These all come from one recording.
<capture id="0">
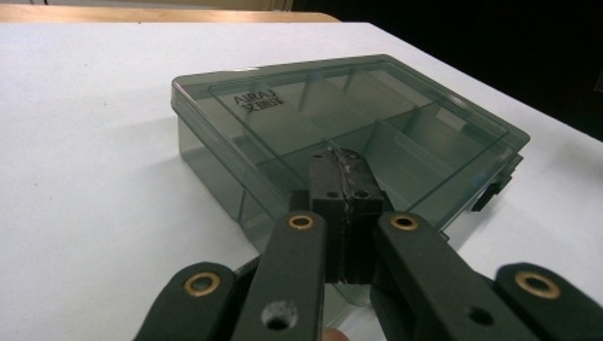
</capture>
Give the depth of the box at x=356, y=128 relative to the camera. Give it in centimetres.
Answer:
Its depth is about 17.5 cm.
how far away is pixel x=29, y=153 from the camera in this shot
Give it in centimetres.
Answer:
Around 15.4 cm.
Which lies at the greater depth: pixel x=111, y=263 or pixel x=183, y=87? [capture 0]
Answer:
That would be pixel x=183, y=87.
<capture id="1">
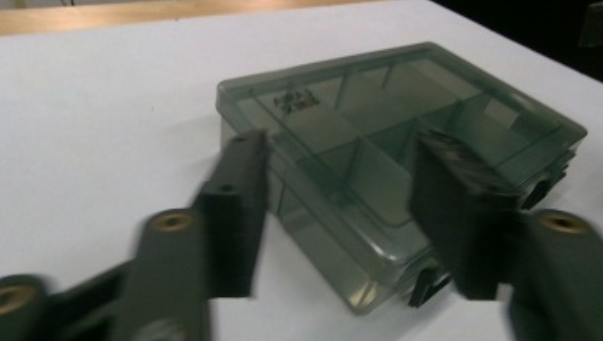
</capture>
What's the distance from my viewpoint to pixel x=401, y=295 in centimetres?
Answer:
Approximately 18.2 cm.
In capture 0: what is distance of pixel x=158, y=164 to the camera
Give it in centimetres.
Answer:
Around 17.1 cm.
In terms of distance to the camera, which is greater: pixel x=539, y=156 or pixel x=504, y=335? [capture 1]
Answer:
It's pixel x=539, y=156.
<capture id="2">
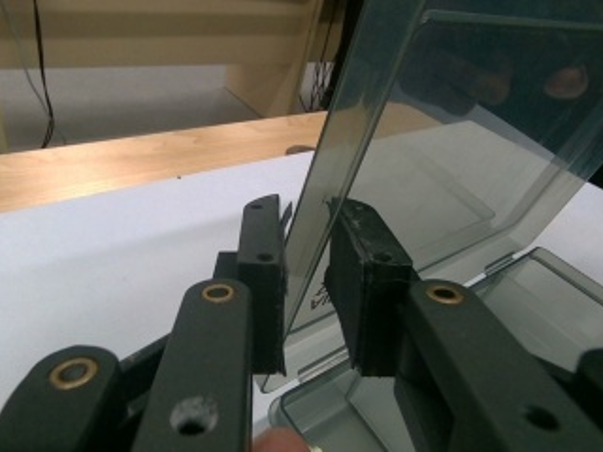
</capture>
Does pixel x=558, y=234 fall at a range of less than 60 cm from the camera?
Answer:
yes
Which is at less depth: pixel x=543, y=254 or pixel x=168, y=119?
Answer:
Pixel x=543, y=254 is the nearer one.
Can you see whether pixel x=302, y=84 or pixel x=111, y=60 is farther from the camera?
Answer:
Pixel x=302, y=84 is the farther one.
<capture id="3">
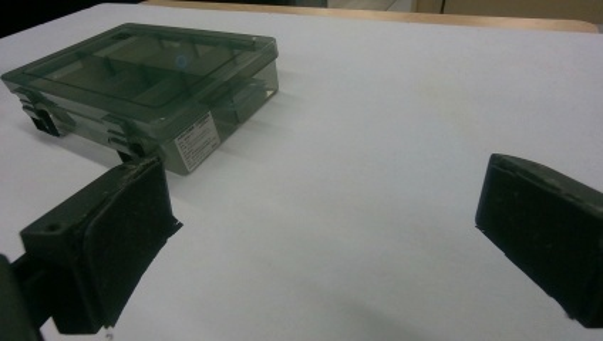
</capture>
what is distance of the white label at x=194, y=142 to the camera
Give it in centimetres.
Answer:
About 20.9 cm.
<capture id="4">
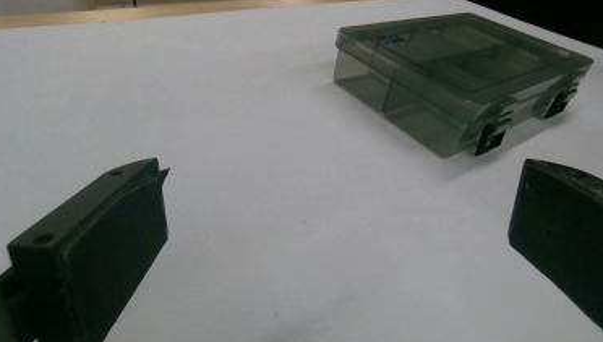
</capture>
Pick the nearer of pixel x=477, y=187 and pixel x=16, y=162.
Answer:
Going with pixel x=16, y=162.
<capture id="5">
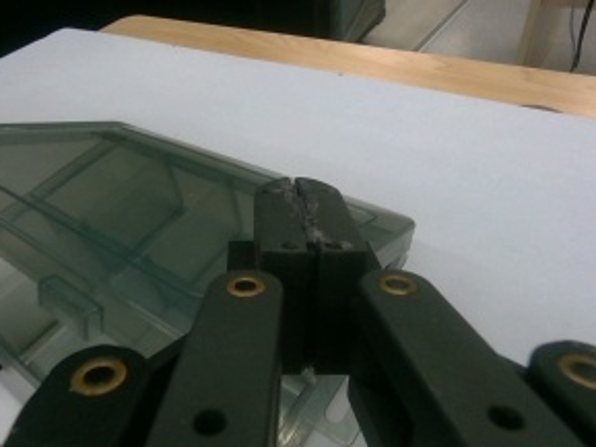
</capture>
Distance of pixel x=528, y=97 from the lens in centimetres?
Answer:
Pixel x=528, y=97 sits about 37.4 cm away.
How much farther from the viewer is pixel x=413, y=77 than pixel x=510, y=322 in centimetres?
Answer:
Roughly 20.9 cm farther from the camera.
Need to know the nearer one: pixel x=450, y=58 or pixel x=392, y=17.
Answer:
Closer: pixel x=450, y=58
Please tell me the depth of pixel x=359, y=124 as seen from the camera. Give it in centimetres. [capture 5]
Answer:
33.0 cm, roughly.
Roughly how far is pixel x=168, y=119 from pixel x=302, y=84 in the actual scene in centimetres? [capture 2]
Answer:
I'd say 62.9 cm.
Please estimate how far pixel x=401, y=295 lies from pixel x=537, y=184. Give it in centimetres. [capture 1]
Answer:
11.8 cm
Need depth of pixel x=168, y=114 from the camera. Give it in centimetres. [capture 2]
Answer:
Roughly 185.9 cm from the viewpoint.
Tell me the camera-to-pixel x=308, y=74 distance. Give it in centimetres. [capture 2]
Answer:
The depth is 185.9 cm.
